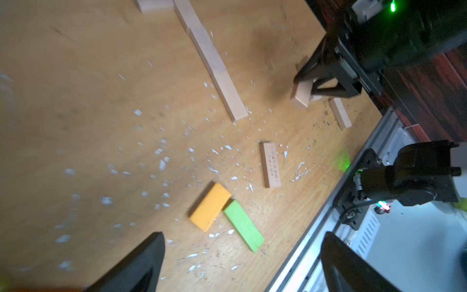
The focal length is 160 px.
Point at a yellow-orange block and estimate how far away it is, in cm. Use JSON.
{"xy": [209, 206], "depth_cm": 23.4}
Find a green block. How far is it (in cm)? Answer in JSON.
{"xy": [244, 225], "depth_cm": 24.8}
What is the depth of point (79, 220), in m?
0.189
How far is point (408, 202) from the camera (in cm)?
27.6
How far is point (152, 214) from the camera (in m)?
0.218
